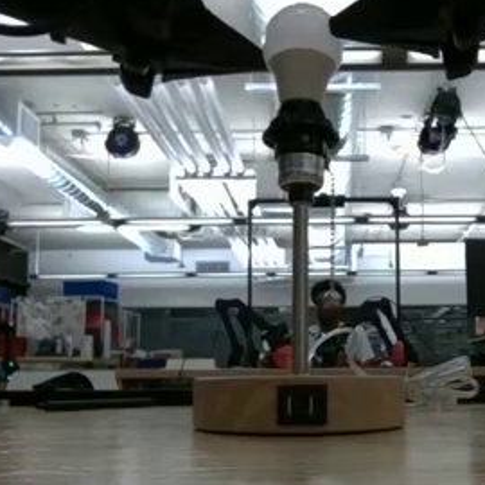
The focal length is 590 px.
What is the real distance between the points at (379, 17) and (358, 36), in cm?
2.0
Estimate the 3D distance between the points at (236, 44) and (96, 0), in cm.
9.4
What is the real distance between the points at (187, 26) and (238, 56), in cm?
3.9
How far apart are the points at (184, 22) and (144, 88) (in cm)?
8.7
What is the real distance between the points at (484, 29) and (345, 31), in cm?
9.2
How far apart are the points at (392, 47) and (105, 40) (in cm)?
19.6
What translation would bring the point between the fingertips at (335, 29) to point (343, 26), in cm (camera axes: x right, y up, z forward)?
0.6, -0.1, -0.8
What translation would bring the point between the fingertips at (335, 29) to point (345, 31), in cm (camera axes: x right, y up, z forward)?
0.7, -0.5, -0.8
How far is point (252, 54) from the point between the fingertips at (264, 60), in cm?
1.3
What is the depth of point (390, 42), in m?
0.407
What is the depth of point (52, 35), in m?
0.400
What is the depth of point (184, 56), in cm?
39.4
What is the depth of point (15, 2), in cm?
36.8
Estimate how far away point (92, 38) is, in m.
0.391
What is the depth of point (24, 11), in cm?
37.4
